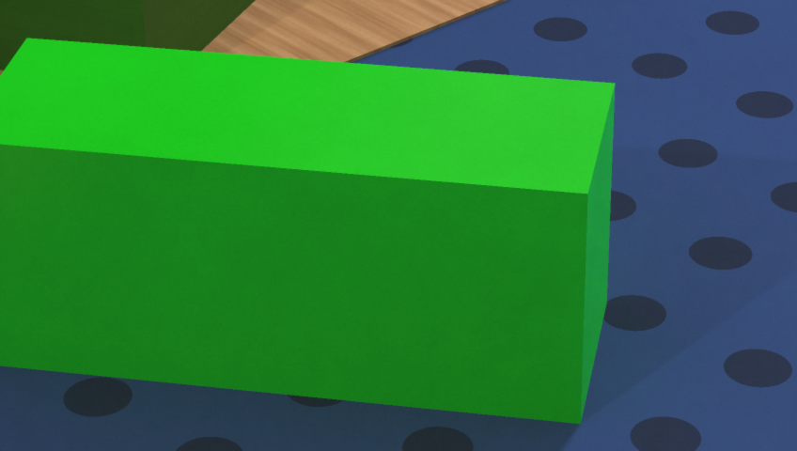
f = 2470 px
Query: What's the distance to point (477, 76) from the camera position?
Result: Approximately 55.4 centimeters.
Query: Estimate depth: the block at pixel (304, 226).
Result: Approximately 52.6 centimeters.
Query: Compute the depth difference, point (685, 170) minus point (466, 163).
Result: Approximately 11.3 centimeters.
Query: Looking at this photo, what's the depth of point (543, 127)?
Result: Approximately 53.3 centimeters.
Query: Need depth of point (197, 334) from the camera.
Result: Approximately 54.5 centimeters.
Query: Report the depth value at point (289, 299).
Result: Approximately 53.6 centimeters.
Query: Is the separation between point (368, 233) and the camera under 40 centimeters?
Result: No.
